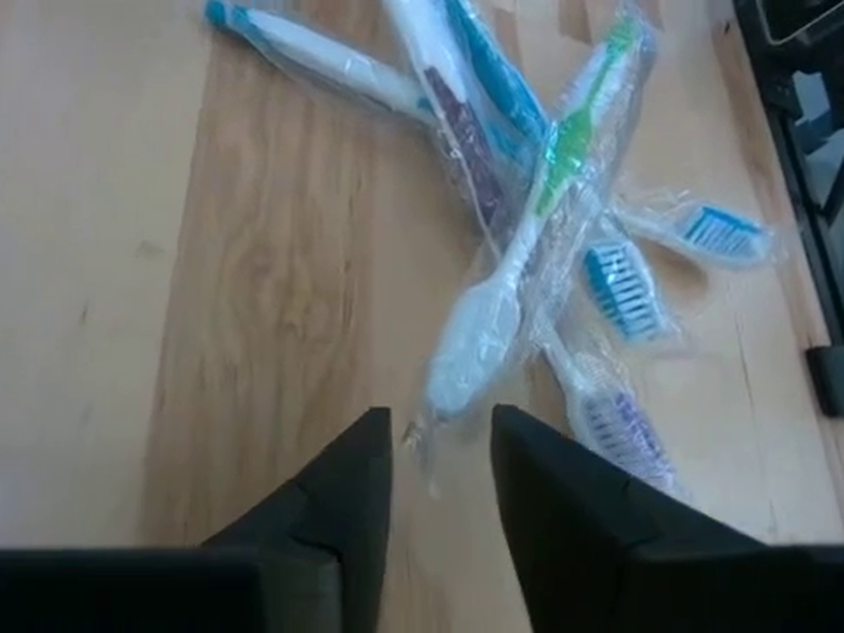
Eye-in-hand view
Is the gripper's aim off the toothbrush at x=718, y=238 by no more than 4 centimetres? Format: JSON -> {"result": false}
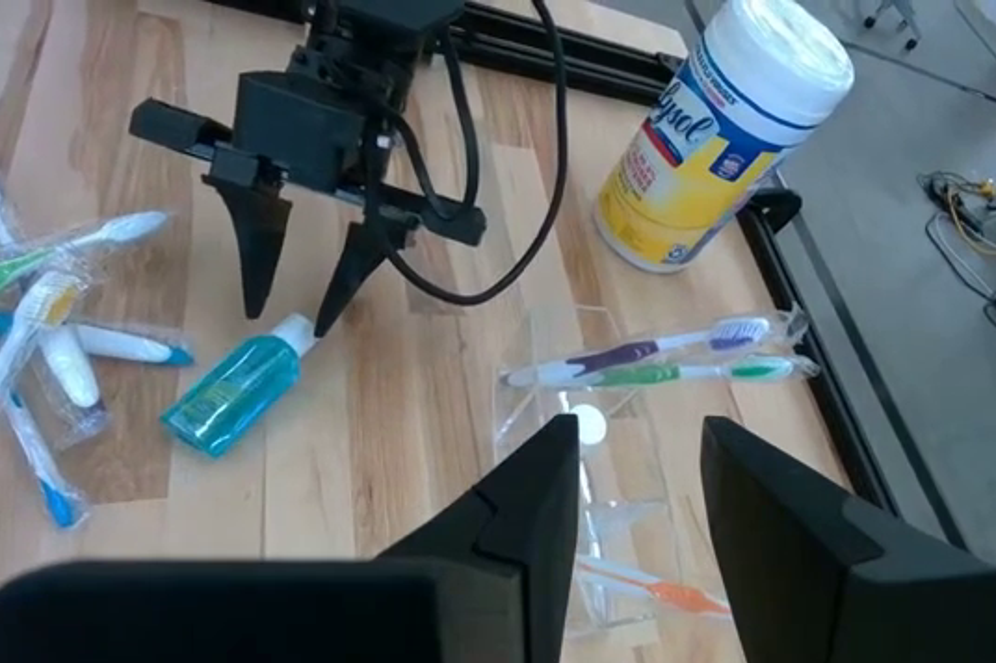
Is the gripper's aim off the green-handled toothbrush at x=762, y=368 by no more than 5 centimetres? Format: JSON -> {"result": false}
